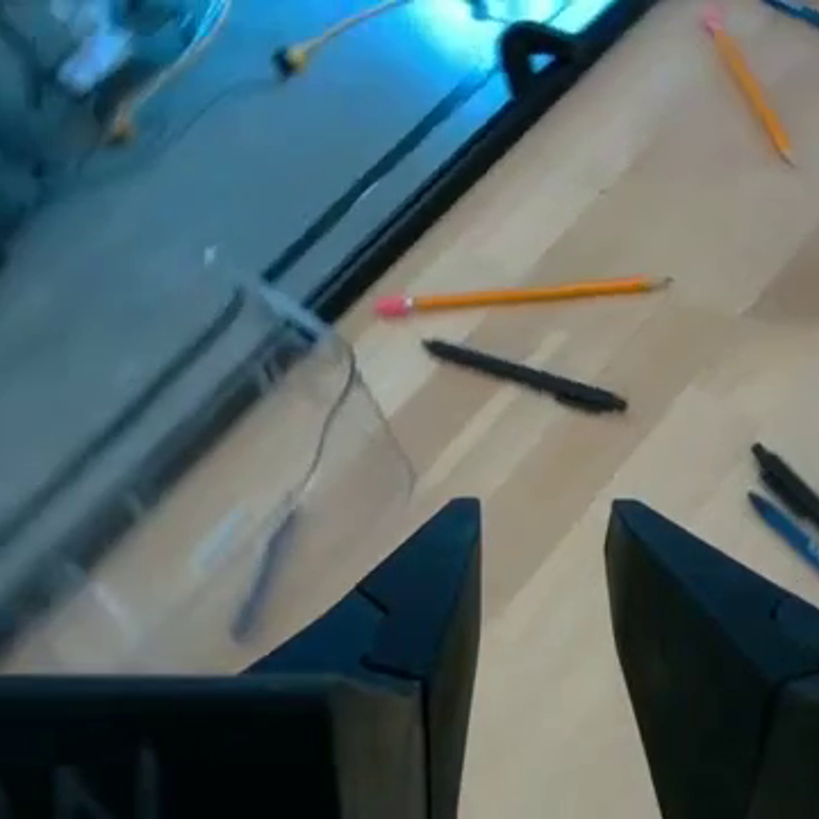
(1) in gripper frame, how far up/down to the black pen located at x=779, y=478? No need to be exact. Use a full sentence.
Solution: The gripper's vertical error to the black pen located at x=779, y=478, expressed in its own frame, is 9 cm down.
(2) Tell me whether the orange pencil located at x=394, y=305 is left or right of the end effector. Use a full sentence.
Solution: The orange pencil located at x=394, y=305 lies to the gripper's left.
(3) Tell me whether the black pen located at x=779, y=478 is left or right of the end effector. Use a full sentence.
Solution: The black pen located at x=779, y=478 lies to the gripper's right.
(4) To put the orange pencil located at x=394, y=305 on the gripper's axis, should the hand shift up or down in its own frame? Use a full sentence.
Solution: In the gripper frame, pointing straight at the orange pencil located at x=394, y=305 requires the gripper to move down.
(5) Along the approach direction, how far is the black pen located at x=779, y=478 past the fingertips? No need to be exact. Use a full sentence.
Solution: The approach-axis offset between the TCP and the black pen located at x=779, y=478 is 23 cm.
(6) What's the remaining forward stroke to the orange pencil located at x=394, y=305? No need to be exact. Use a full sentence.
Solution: Ignoring sideways offset, the orange pencil located at x=394, y=305 is ahead of the fingertips along the tool axis by 41 cm.
